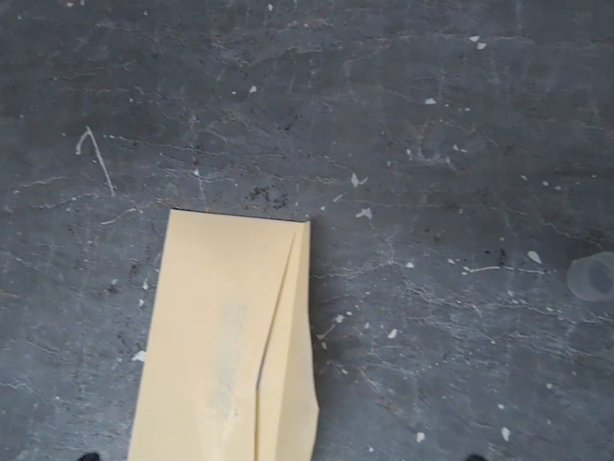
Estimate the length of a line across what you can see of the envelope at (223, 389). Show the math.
True size: about 13.4 cm
Edge pixels: (142, 375), (318, 406)
Size in the image = sqrt((318 - 142)^2 + (406 - 375)^2) = 179 px
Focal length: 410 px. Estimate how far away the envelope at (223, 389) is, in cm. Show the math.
Depth = focal length * true size / size in the image = 410 * 13.4 / 179 = 30.7 cm
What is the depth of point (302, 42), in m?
0.330
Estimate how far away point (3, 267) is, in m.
0.361
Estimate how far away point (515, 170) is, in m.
0.277
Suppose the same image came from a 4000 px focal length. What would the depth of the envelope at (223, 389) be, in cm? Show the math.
Depth = focal length * true size / size in the image = 4000 * 13.4 / 179 = 299.4 cm
